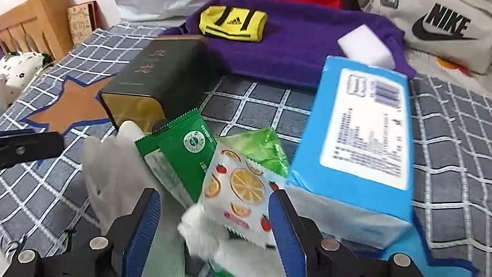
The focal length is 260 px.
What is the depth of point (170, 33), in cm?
36.3
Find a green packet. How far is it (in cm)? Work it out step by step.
Position in the image: (178, 153)
Edges: (156, 177), (216, 142)
Size in pixels = √((216 − 156)² + (177 − 142)²) = 69 px
Physical size ≈ 4.9 cm
Depth = focal length × physical size / size in pixels = 260 × 4.9 / 69 = 18.5 cm
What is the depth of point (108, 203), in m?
0.168
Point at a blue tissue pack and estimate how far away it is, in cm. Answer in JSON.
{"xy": [355, 153], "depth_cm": 14.9}
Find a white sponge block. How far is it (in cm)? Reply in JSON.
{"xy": [362, 46], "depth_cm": 26.5}
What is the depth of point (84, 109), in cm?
31.9
